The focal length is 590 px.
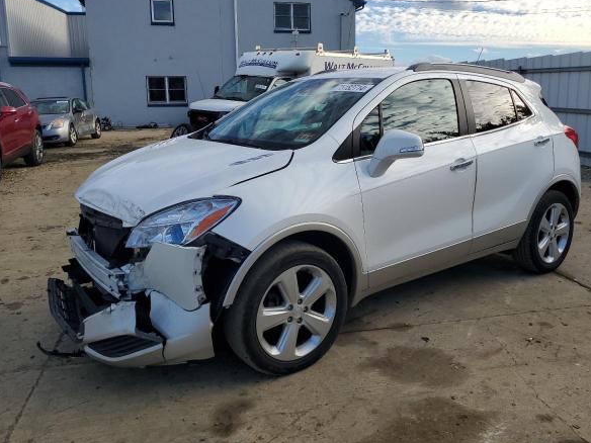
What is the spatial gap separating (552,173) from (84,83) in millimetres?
24078

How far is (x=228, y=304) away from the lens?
10.1ft

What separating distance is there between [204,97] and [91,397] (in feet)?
76.6

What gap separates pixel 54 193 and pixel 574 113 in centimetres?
1000

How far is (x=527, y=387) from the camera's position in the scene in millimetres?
3303

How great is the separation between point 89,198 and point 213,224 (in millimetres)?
1011

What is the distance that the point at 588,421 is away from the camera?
298 centimetres

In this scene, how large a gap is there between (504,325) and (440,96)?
1689 millimetres

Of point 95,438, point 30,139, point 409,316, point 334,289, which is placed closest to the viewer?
point 95,438

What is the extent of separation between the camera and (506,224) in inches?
179

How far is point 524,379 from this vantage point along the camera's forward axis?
134 inches

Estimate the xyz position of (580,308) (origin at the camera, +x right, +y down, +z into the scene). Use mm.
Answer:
(2143, 658, 4407)

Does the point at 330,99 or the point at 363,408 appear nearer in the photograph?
the point at 363,408

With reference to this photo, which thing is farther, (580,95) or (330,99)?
(580,95)

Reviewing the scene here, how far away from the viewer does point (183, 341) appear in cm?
304

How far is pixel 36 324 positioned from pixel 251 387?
73.1 inches

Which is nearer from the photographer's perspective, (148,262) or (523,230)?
(148,262)

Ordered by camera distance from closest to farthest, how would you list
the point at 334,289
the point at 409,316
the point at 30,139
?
the point at 334,289
the point at 409,316
the point at 30,139

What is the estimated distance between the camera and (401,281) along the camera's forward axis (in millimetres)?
3990

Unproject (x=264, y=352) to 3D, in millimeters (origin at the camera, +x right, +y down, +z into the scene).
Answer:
(-170, 723, 3264)

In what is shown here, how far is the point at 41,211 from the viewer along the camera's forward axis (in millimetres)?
8013

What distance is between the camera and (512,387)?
130 inches

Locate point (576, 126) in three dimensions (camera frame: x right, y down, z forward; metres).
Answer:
(5.72, -1.93, 11.93)
